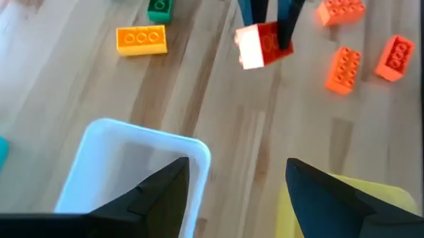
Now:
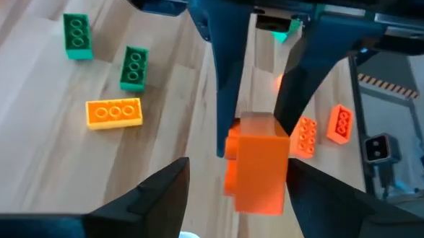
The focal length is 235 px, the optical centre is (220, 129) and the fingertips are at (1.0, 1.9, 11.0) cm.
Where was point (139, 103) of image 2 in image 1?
[163, 30]
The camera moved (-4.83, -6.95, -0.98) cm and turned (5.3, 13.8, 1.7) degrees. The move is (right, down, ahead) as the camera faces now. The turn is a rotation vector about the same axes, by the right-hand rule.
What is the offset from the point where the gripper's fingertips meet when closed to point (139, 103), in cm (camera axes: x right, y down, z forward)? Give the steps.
Same point in image 1: (163, 30)
Lens distortion: small
With the camera's turn undone = (163, 30) rotated by (-5.3, -13.8, -1.7) degrees = (98, 50)
Parallax in y = 50 - 103 = -53 px
Pixels from centre = 50 - 129 = -79 px
Depth = (focal length × move down - pixels from centre × move ahead) / parallax = (235 × (-6.95) - (-79) × (-0.98)) / (-53) = (-1633.25 - 77.42) / (-53) = -1710.67 / (-53) = 32.3 cm
Right of the camera ≈ -11.3 cm
Down from the camera ≈ -3.6 cm
From the fingertips = (right, down, depth) - fingertips = (-11.3, -3.6, 32.3) - (1.0, 1.9, 11.0) = (-12.3, -5.5, 21.3) cm
Is that point where the fingertips would close? no
